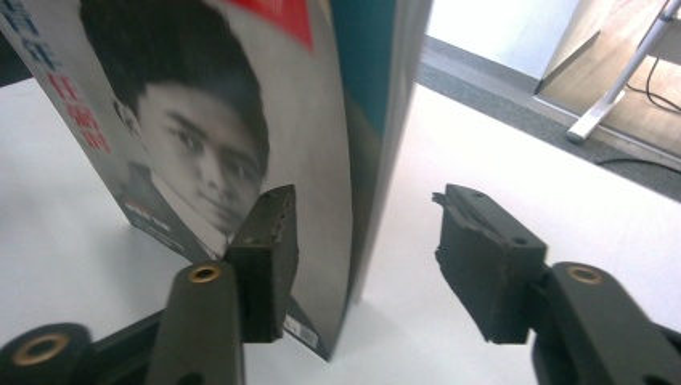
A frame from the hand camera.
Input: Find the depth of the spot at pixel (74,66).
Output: 0.188 m
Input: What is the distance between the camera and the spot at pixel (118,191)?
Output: 0.270 m
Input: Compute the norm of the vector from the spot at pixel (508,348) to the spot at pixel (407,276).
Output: 0.085 m
